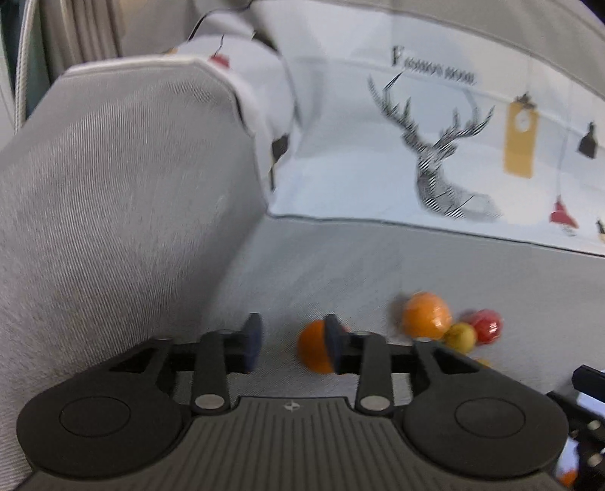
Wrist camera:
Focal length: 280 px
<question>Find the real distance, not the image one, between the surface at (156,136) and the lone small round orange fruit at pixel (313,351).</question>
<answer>~167 millimeters</answer>
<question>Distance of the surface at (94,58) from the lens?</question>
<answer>~402 millimeters</answer>
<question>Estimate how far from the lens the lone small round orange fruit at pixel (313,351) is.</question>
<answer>~181 millimeters</answer>
